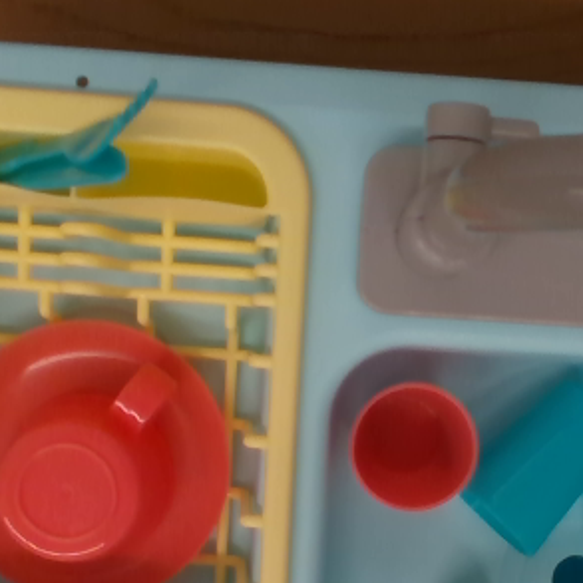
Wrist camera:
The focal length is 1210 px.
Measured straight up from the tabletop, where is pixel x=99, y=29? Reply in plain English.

Measured up from the tabletop, pixel x=99, y=29 is at 0.0 inches.

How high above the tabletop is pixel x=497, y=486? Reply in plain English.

Measured up from the tabletop, pixel x=497, y=486 is at 2.4 inches.

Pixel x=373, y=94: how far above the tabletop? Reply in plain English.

Relative to the tabletop, the height of pixel x=373, y=94 is 3.8 inches.

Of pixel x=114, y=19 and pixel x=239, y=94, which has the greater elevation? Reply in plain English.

Of pixel x=114, y=19 and pixel x=239, y=94, pixel x=239, y=94 is higher.

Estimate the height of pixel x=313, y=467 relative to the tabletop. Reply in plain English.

Pixel x=313, y=467 is 3.8 inches above the tabletop.

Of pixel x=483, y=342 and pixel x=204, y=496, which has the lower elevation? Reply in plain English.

Of pixel x=483, y=342 and pixel x=204, y=496, pixel x=204, y=496 is lower.

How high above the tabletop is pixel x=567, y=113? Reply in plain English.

Measured up from the tabletop, pixel x=567, y=113 is at 3.8 inches.

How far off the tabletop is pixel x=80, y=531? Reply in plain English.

Pixel x=80, y=531 is 3.5 inches above the tabletop.

